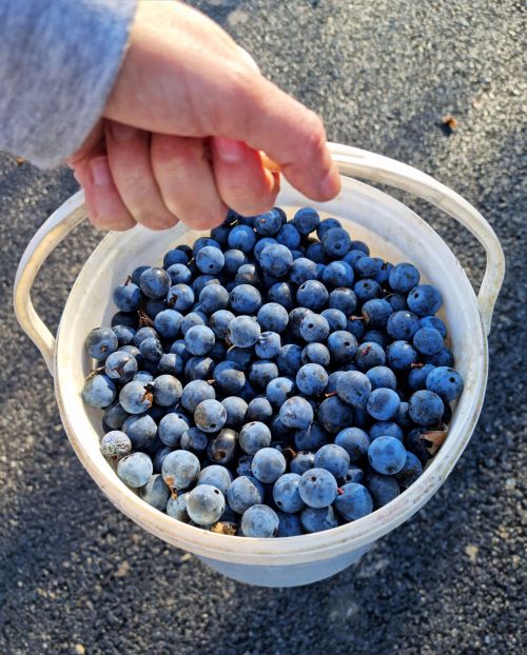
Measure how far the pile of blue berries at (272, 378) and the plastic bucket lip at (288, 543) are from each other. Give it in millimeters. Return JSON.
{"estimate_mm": 87}
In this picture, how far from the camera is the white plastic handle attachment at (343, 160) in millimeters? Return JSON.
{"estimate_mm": 414}
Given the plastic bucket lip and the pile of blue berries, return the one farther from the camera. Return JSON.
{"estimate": "pile of blue berries"}
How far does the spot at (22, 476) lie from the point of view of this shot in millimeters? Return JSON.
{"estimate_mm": 591}
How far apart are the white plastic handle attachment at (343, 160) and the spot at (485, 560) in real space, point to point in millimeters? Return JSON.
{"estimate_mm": 248}
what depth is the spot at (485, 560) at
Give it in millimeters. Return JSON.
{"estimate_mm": 545}
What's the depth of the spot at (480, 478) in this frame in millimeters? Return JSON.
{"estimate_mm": 564}
